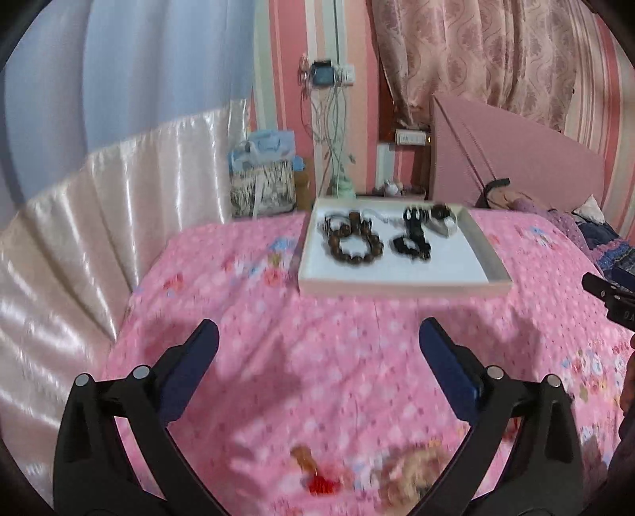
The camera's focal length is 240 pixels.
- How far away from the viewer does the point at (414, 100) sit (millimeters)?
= 918
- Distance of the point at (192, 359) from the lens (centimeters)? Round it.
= 8
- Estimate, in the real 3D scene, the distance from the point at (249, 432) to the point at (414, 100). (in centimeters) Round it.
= 126
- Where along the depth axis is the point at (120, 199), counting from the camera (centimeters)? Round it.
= 30
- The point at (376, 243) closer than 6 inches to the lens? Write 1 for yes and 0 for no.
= 0
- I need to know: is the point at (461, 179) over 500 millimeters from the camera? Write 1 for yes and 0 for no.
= 1
